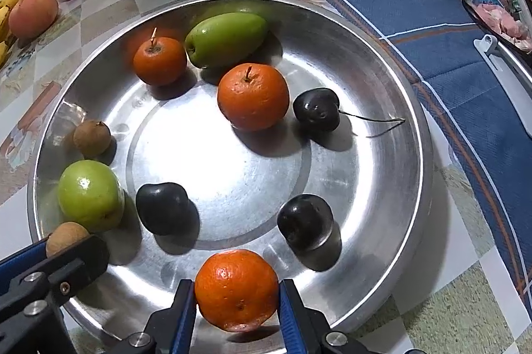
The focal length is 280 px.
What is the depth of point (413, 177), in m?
0.113
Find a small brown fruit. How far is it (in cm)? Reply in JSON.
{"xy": [69, 233], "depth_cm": 11.5}
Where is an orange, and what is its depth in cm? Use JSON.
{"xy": [236, 286], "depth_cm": 10.6}
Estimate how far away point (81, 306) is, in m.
0.123
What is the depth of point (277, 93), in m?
0.132
